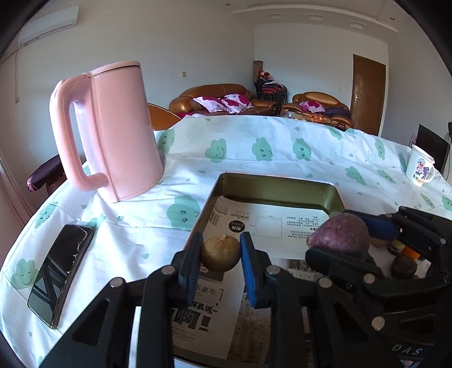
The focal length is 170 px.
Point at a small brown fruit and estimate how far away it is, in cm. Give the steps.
Pixel: (221, 252)
Opposite edges: (221, 235), (221, 272)
Span in pixels = 272 - 235 = 37 px
True span ≈ 2.3 cm
Depth = focal length · true span / span in pixels = 170 · 2.3 / 37 = 10.6 cm
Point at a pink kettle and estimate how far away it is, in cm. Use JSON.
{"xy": [113, 130], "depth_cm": 19.9}
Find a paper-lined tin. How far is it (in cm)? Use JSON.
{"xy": [278, 188], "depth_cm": 21.2}
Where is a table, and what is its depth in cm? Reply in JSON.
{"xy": [254, 141], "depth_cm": 35.5}
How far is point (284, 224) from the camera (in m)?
0.199
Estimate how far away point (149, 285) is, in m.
0.065
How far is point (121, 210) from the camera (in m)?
0.232
